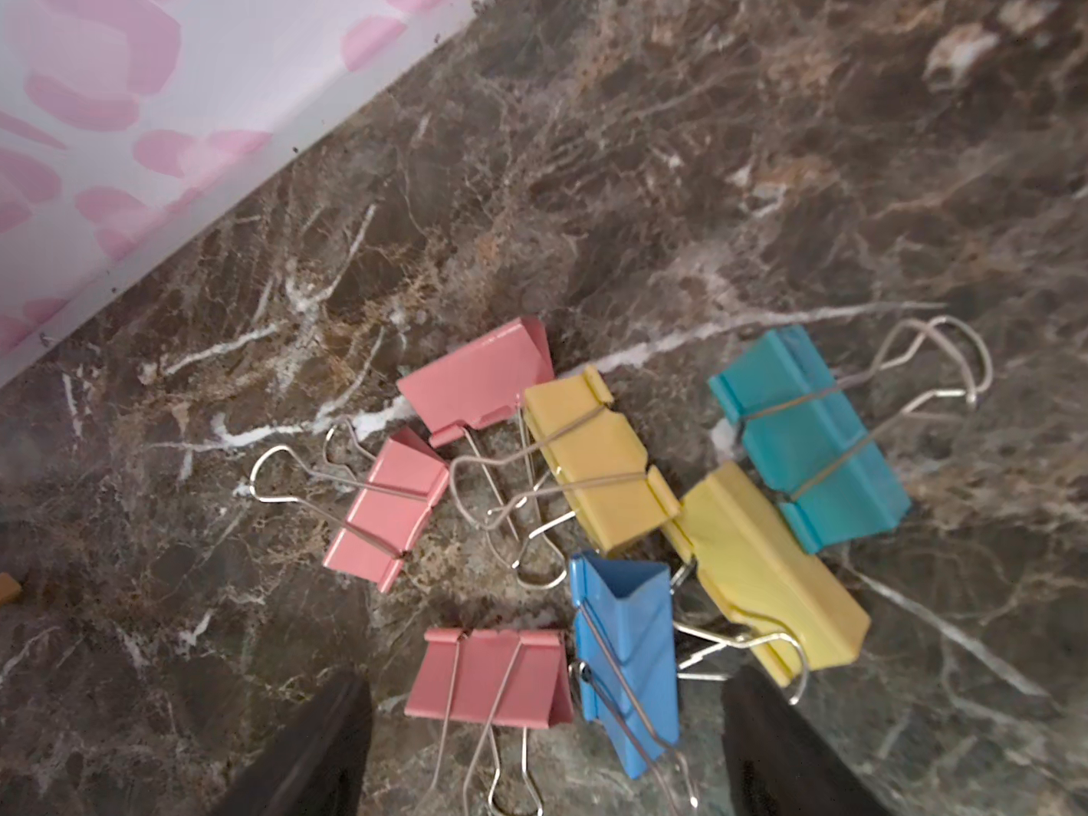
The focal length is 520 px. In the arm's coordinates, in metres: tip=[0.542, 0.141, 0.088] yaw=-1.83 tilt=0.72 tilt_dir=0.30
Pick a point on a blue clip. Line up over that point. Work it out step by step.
Blue clip: pixel (626, 663)
Where the gripper would land: (609, 638)
Offset right in the image: about 0.004 m
Offset up in the image: about -0.006 m
Image right, in the arm's axes = (cos(yaw), sin(yaw)) = (cos(-1.83), sin(-1.83)) = (-0.256, -0.967)
Image up, in the arm's axes = (-sin(yaw), cos(yaw)) = (0.967, -0.256)
Move = offset right * image right + offset up * image up = 0.004 * (-0.256, -0.967) + (-0.006) * (0.967, -0.256) = (-0.007, -0.002) m
New position = tip + move = (0.542, 0.141) + (-0.007, -0.002) = (0.535, 0.139) m
Length of the move = sqrt((-0.007)^2 + (-0.002)^2) = 0.007 m
Already lined up (within 0.02 m)? 0.007 < 0.02, so yes
